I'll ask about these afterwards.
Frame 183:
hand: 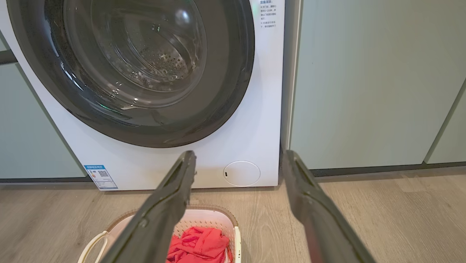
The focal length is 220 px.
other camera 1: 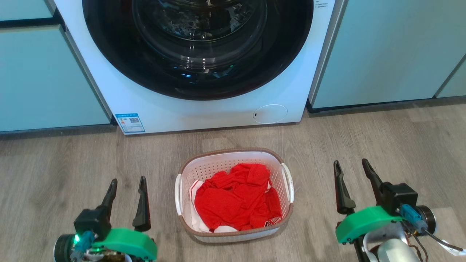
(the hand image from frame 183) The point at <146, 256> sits seven centimetres from the camera.
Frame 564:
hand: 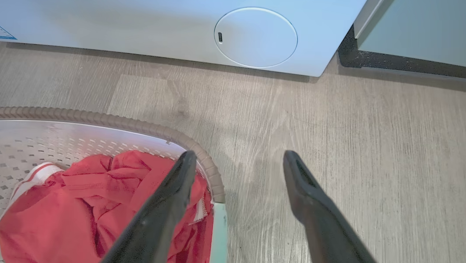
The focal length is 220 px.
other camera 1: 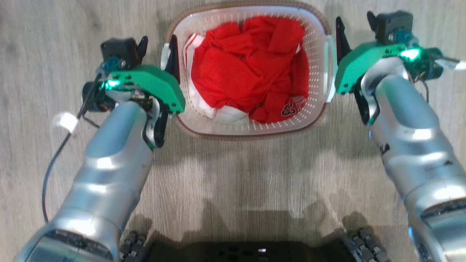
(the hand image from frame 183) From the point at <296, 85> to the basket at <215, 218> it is thirty-six centimetres.
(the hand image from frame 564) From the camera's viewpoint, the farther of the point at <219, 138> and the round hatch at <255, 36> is the point at <219, 138>.
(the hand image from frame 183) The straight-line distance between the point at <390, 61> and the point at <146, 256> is fifty-nine centimetres.
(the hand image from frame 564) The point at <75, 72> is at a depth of thirty-eight centimetres.
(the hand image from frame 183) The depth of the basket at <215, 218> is fifty centimetres.
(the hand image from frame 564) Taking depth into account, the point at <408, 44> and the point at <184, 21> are twenty-nine centimetres apart.
